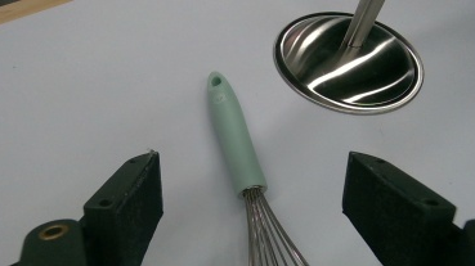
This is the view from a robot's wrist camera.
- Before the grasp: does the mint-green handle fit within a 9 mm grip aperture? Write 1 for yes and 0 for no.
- 0
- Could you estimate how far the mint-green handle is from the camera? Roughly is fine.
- ~220 mm
